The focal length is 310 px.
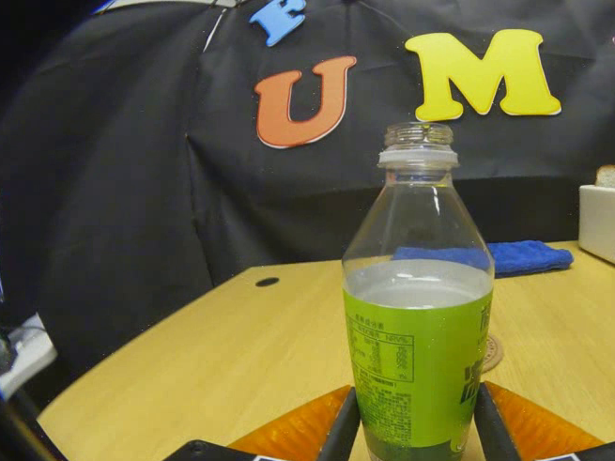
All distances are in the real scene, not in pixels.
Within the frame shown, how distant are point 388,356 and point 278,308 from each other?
0.378 metres

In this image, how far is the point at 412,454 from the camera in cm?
9.1

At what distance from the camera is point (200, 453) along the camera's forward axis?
0.229 feet

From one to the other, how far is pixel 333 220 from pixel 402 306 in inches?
24.15

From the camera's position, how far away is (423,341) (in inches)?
3.36

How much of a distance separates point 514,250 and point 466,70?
46.4 cm

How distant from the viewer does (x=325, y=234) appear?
71.4cm

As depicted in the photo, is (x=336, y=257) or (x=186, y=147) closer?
(x=336, y=257)

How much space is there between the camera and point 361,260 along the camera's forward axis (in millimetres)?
104

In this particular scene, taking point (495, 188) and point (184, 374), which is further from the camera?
point (495, 188)

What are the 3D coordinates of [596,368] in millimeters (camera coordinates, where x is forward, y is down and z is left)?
(132, 126, -226)

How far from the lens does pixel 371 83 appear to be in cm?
62.5

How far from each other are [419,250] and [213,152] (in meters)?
0.852

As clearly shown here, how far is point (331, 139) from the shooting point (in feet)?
2.224

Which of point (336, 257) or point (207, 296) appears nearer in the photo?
point (207, 296)

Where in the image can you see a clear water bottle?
(416, 338)

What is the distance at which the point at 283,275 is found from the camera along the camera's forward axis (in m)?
0.636

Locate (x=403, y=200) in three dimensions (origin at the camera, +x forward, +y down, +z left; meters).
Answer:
(0.102, -0.013, -0.033)
